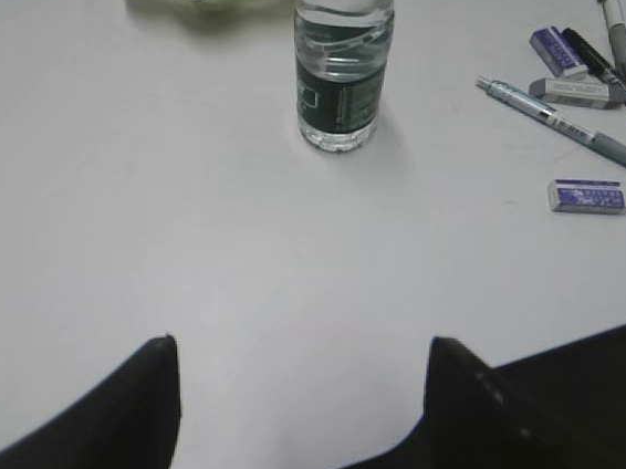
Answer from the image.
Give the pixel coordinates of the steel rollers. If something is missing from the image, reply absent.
absent
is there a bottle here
Yes.
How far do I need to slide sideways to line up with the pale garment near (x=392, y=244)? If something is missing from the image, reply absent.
absent
